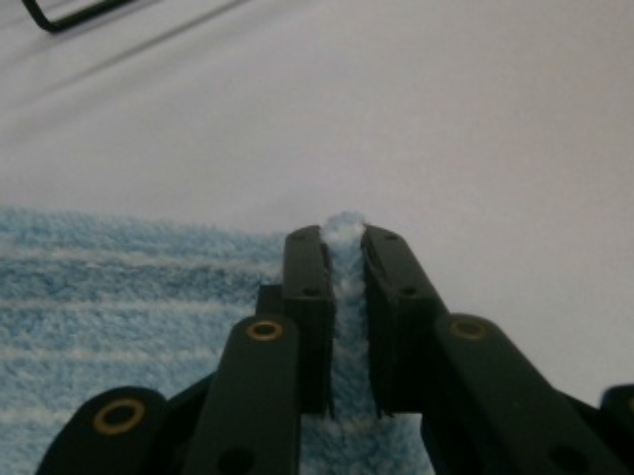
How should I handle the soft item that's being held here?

Pinch it firmly by a fold and lift it slowly so it doesn't slip free.

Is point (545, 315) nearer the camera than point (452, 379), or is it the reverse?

point (452, 379)

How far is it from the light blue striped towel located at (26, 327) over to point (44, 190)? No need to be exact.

about 60 millimeters

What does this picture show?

It shows a black robotic gripper gripping the edge of a fluffy blue striped cloth on a pale surface.

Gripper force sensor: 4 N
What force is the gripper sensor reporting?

4 N

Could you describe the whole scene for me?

A dark two-fingered gripper is pinching a fold of a fuzzy blue cloth with pale stripes. The cloth lies on a plain, light-coloured surface. Part of a thin, dark, bent rod or wire shows at the top left.

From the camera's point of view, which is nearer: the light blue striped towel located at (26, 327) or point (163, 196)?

the light blue striped towel located at (26, 327)

